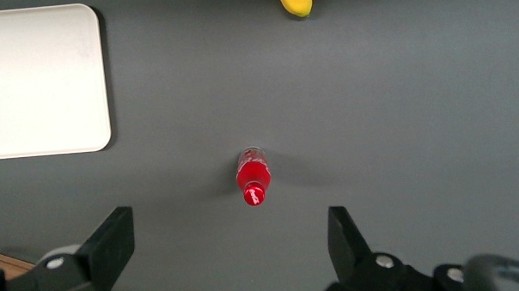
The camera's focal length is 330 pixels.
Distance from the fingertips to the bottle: 32.4 cm.
